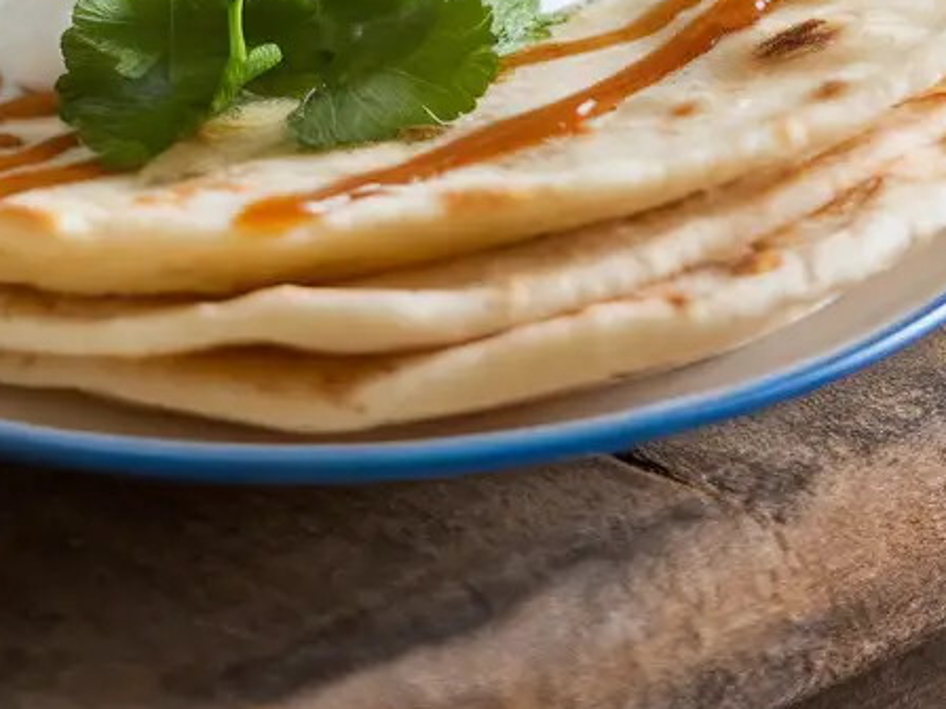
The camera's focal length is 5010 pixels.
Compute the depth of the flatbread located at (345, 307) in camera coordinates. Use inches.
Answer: 25.0 in
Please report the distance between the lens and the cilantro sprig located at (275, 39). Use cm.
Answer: 68.6 cm
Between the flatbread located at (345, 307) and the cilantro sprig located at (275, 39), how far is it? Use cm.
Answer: 6.0 cm
